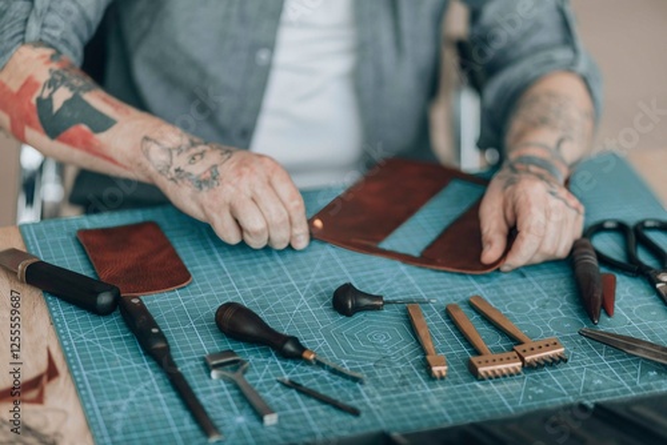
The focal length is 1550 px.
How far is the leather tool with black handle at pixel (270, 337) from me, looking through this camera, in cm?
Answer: Roughly 108.0 cm.
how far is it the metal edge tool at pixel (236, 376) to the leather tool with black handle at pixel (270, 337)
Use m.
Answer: It comes to 0.044 m.
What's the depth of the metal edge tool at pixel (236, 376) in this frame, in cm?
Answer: It's about 105.1 cm away.
